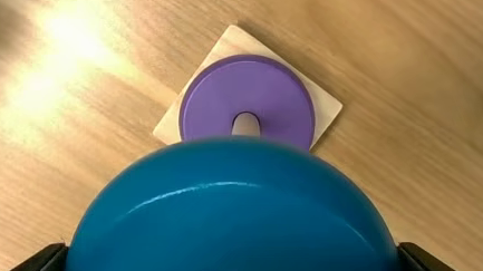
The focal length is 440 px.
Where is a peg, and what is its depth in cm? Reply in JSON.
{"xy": [247, 124], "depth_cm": 21.7}
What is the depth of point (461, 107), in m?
0.277
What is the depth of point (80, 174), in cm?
29.1
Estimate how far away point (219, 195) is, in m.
0.075
